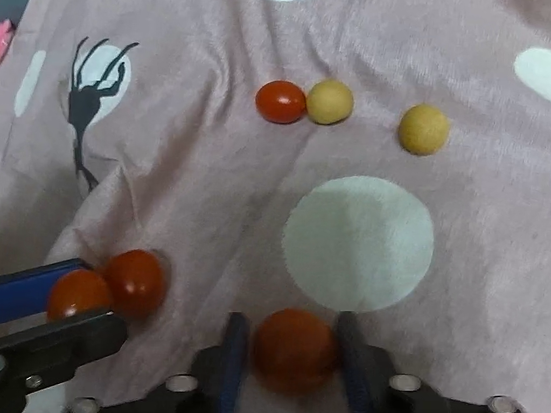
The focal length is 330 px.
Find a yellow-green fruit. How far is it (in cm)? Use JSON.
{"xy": [330, 98], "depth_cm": 17.2}
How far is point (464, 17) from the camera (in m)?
0.161
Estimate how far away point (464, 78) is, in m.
0.153
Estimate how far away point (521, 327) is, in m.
0.113
